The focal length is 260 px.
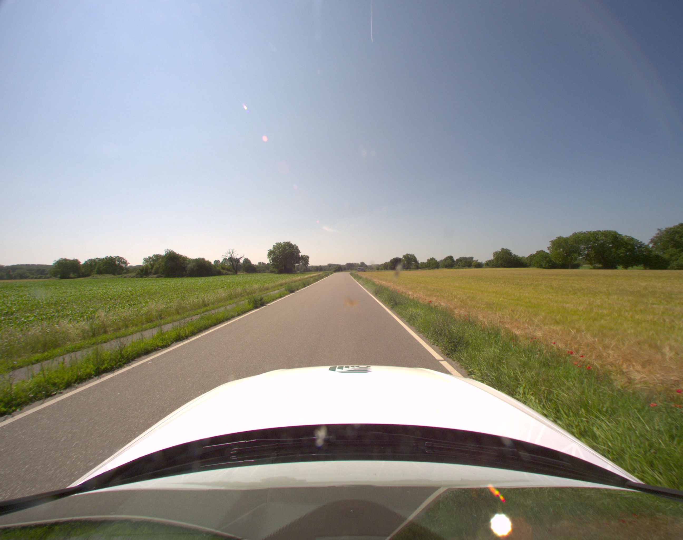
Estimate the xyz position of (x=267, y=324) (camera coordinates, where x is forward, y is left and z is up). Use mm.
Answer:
(7640, 2353, -1646)

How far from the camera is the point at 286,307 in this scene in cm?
1114

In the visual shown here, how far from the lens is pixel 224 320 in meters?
8.49

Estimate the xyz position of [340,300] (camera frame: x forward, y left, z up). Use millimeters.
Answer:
(12948, 287, -1599)

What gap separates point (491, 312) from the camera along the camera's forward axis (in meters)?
9.01

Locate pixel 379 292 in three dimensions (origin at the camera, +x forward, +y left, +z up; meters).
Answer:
(14.99, -1.96, -1.40)

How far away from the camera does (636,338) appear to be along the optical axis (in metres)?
5.56

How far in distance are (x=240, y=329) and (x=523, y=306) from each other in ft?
37.5

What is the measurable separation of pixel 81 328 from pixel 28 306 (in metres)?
17.5

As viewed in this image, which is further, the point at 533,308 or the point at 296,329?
the point at 533,308

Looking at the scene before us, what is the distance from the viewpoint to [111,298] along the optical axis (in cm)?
2431

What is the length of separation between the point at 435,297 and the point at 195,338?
10794mm

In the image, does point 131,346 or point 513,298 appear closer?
point 131,346

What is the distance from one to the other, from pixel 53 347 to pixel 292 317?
7.00 m

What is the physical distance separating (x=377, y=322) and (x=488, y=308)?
5.32 meters

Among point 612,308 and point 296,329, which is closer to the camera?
point 296,329

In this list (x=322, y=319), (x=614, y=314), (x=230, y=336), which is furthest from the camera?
(x=614, y=314)

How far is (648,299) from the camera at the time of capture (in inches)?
484

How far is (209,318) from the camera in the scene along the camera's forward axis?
26.5ft

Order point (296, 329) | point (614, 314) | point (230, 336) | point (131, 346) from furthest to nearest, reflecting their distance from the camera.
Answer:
point (614, 314), point (296, 329), point (230, 336), point (131, 346)

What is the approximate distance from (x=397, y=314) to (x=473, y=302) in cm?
503

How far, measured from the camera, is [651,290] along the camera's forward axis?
15.3 metres

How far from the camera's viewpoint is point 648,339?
5.64 m
